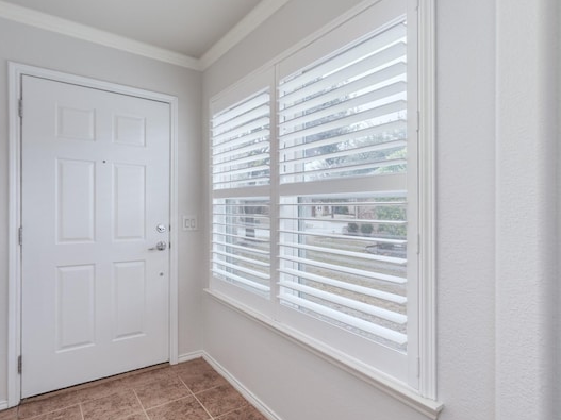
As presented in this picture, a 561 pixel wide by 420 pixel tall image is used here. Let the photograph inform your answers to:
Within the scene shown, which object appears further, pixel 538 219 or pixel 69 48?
pixel 69 48

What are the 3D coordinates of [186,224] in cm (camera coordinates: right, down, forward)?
(-77, 12, 272)

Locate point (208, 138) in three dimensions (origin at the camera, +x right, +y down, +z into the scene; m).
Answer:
(-0.59, -0.58, 2.70)

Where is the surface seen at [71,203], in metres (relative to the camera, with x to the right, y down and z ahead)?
(-1.42, -0.04, 2.25)

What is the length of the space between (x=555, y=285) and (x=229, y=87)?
7.00 feet

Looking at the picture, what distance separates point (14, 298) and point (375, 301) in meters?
2.17

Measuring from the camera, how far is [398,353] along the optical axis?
1.24 m

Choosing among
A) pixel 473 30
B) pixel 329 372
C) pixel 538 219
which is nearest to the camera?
pixel 538 219

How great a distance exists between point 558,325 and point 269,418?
1.58 metres

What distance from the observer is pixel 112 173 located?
2389mm

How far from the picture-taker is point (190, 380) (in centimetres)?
239

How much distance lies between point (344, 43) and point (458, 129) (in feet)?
2.22

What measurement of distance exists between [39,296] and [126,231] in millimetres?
654

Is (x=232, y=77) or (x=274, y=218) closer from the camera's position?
(x=274, y=218)

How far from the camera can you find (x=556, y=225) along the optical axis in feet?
2.94

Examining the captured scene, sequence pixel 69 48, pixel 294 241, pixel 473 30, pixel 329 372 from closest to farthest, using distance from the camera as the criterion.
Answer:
pixel 473 30 → pixel 329 372 → pixel 294 241 → pixel 69 48

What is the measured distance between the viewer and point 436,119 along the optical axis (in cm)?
112

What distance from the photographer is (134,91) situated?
2480 millimetres

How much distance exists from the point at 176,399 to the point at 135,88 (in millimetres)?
2203

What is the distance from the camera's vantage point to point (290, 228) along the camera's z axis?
74.0 inches

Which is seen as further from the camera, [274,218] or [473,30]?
[274,218]

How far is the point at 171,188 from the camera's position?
8.69 feet

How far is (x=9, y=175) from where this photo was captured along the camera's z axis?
6.69 ft
